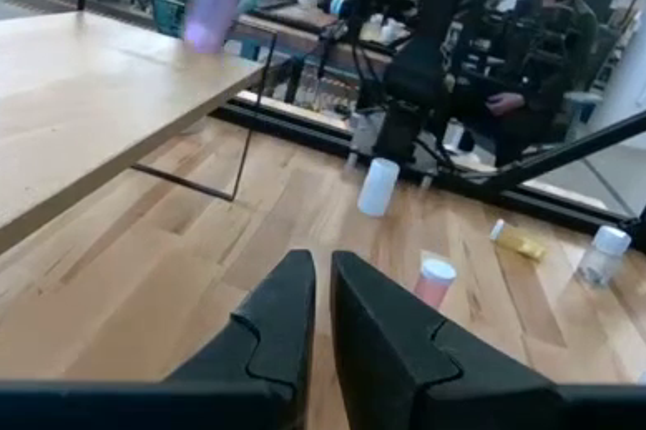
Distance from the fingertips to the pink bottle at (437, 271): 12.6 in.
